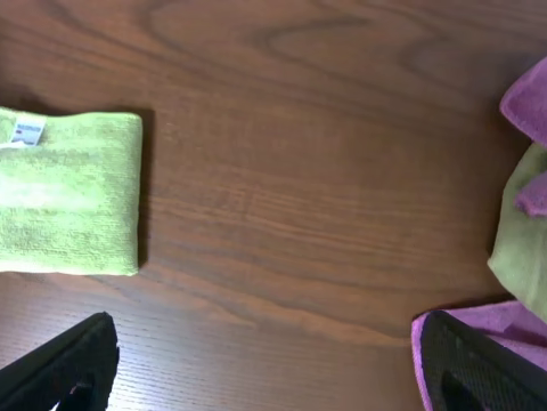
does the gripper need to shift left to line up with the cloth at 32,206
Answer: yes
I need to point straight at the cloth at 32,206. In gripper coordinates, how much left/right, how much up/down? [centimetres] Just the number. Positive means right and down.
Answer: (-18.2, 5.0)
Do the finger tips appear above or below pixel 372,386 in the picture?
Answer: above
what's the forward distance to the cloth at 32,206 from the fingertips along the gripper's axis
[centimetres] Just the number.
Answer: 18.7
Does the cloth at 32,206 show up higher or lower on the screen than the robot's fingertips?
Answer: higher
